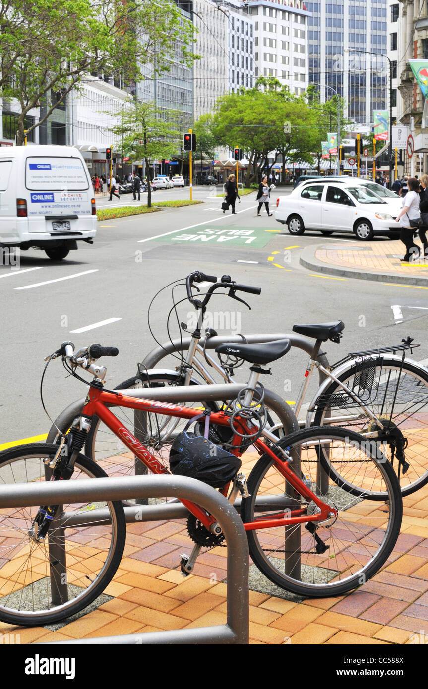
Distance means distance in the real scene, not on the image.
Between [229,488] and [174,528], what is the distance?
91cm

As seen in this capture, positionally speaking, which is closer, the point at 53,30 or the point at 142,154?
the point at 53,30

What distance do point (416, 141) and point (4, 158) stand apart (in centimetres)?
2443

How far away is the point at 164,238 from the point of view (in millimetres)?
25938

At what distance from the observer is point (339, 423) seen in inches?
177

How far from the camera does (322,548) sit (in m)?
3.83

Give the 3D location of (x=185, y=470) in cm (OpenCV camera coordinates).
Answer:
(-11, 50, 342)

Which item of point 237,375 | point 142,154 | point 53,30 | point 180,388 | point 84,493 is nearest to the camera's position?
point 84,493

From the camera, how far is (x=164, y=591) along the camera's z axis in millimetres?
3707

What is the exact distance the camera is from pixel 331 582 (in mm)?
3723

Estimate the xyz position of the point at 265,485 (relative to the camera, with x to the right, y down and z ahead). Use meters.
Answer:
(0.21, 0.59, 3.61)

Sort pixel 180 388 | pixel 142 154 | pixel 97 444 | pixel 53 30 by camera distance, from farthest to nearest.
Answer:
pixel 142 154 > pixel 53 30 > pixel 97 444 > pixel 180 388

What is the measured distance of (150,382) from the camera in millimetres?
4422

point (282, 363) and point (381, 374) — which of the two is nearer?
point (381, 374)

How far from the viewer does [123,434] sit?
12.1 feet

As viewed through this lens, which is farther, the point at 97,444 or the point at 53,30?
the point at 53,30

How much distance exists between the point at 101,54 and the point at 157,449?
27.1m

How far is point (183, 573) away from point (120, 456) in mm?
1528

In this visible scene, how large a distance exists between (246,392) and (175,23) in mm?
28546

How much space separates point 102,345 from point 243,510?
6.27 metres

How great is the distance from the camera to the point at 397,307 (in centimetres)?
1258

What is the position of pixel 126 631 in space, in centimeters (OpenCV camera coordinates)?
(-34, 110, 331)

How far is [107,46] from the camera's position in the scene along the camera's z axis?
28.1 m
